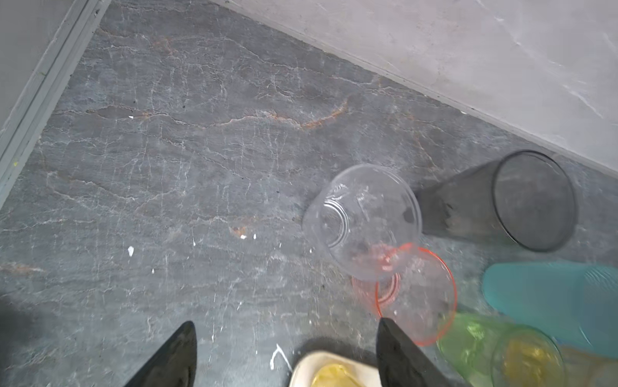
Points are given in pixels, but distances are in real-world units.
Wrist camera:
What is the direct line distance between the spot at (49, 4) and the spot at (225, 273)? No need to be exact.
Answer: 414 millimeters.
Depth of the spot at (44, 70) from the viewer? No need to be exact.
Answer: 326 millimeters.
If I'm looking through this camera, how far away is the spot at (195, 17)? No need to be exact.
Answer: 339 millimeters.
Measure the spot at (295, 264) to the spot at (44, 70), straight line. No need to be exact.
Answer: 425 millimeters.
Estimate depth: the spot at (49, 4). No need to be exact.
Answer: 319 millimeters.
